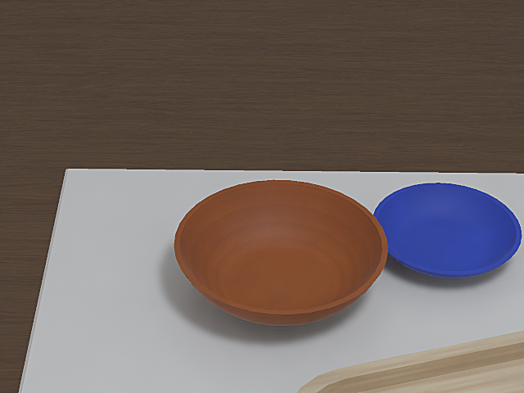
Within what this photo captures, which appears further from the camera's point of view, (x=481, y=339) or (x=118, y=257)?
(x=118, y=257)

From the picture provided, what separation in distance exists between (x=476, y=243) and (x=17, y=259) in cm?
106.7

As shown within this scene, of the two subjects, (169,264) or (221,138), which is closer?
(169,264)

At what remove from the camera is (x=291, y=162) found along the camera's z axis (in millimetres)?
1860

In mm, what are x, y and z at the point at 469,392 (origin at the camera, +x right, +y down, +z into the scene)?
(102, 96, 610)

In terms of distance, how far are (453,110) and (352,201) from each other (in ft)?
4.354

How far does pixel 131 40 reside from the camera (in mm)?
2147

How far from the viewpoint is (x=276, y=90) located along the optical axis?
6.638 feet

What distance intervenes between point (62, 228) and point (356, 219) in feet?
0.557

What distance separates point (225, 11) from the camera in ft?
7.342

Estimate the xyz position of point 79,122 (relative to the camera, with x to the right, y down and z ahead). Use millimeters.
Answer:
(-286, -116, 1939)

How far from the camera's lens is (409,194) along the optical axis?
72.1cm

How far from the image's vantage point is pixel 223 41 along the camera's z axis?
215.0 centimetres

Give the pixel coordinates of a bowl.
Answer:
[281,250]

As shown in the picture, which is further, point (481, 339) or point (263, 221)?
point (263, 221)

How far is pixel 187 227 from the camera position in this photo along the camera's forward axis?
0.670m

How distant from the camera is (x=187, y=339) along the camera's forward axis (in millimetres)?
642

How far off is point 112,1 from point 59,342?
5.536 ft
